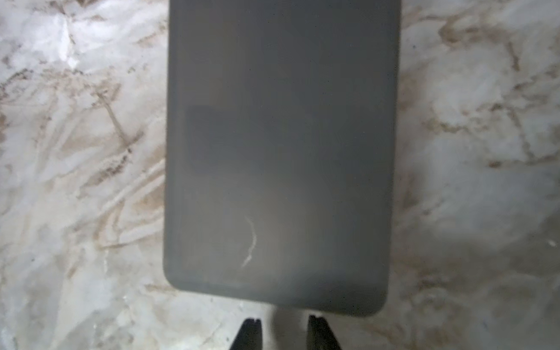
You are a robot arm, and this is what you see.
The spot at pixel (48, 188) sits 0.14 m from the camera.
The spot at pixel (262, 71) sits 0.09 m from the camera.
The spot at pixel (113, 160) sits 0.14 m from the camera.
The spot at pixel (326, 271) sits 0.08 m from the camera.
